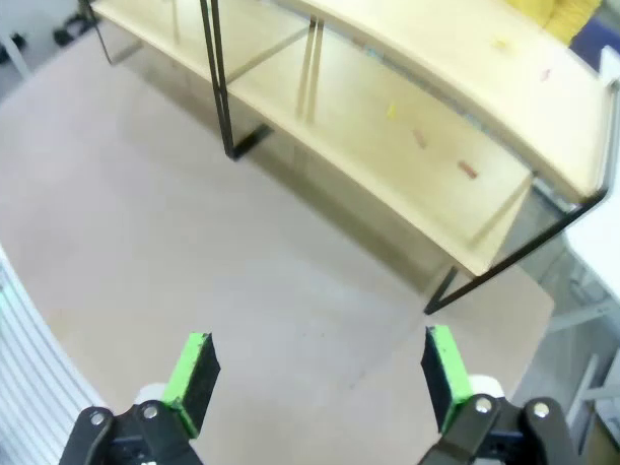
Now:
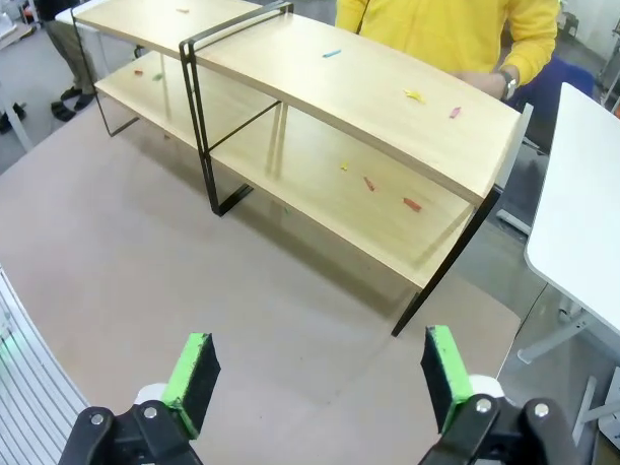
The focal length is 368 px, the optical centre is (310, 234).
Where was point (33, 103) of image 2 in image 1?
[35, 31]
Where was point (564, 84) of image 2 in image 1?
[607, 47]
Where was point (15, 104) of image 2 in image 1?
[15, 33]
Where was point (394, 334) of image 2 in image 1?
[426, 312]
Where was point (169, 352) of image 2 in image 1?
[172, 321]
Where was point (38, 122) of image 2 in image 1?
[39, 51]
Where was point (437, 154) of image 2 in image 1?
[534, 128]
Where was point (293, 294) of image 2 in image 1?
[316, 258]
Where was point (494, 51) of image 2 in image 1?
[549, 3]
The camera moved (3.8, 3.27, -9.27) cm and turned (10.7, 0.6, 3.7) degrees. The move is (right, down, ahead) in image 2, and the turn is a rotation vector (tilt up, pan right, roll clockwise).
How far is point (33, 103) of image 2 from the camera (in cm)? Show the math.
In image 1: (35, 31)
Lens distortion: too large to triangulate
Estimated depth ≈ 230.6 cm
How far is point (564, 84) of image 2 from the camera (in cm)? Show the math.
In image 1: (607, 47)
Lens distortion: too large to triangulate
Estimated depth ≈ 120.4 cm
